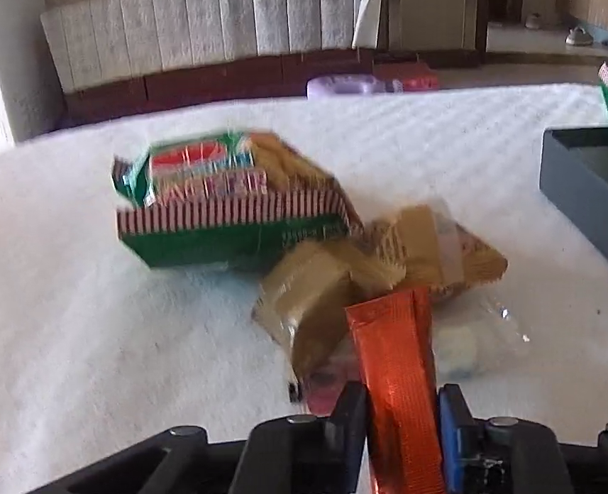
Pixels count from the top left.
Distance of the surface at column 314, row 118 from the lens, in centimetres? about 45.2 centimetres
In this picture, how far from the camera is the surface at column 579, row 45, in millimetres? about 2661 millimetres
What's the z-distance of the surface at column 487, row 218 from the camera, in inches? about 11.6 inches
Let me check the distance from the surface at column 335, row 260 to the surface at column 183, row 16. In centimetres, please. about 176.8 centimetres
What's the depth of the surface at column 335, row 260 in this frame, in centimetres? about 20.8 centimetres
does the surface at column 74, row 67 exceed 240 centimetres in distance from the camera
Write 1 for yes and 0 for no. 0
